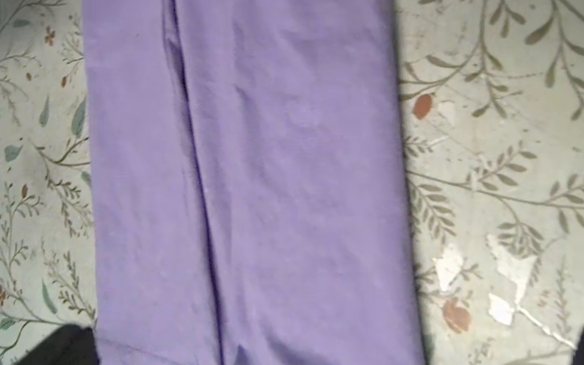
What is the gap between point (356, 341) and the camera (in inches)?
9.56

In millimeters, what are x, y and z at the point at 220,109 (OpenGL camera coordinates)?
(-38, 39, -273)

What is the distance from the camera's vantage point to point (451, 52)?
0.188 metres

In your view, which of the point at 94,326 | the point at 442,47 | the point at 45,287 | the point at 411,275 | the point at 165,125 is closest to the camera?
the point at 442,47

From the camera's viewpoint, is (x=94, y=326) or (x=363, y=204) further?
(x=94, y=326)

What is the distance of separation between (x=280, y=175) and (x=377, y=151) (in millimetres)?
57

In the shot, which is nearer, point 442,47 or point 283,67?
point 442,47

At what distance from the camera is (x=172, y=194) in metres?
0.307

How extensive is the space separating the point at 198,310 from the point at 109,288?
0.085 metres

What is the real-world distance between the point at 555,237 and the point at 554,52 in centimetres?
6.3

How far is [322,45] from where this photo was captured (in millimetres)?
222

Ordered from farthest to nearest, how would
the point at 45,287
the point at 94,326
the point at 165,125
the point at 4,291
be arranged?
the point at 4,291, the point at 45,287, the point at 94,326, the point at 165,125

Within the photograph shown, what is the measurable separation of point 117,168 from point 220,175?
8.9cm

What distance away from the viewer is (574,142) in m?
0.168

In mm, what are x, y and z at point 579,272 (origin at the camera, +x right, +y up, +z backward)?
(102, -29, -177)

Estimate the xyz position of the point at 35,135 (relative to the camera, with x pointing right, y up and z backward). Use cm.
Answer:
(-19.3, 3.7, -39.7)

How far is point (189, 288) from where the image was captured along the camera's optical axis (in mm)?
308

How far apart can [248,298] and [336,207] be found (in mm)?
80

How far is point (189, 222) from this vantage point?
30.0 centimetres

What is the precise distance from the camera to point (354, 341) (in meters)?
0.244

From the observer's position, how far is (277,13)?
23.4 cm

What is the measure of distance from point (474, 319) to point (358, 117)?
0.293ft
